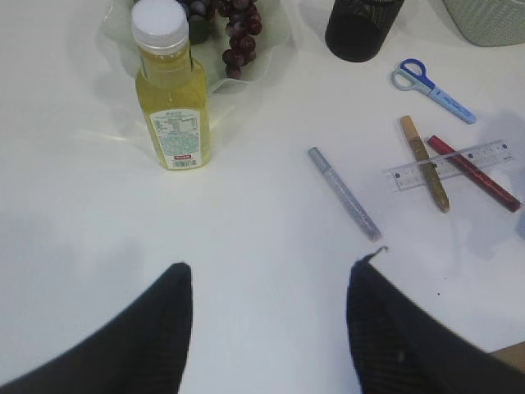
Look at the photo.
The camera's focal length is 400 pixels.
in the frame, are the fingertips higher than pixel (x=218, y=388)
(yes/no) yes
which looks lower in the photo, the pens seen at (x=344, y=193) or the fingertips the fingertips
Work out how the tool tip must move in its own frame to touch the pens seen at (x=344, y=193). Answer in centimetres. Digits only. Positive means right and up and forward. (8.9, -10.2, 32.5)
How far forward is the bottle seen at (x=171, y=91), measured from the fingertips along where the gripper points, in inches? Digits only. 9.2
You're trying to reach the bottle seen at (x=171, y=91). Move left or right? left
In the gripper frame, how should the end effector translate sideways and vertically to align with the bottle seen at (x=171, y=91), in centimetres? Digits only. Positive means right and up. (-7.9, 2.4)
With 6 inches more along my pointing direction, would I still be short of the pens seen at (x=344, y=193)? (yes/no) yes
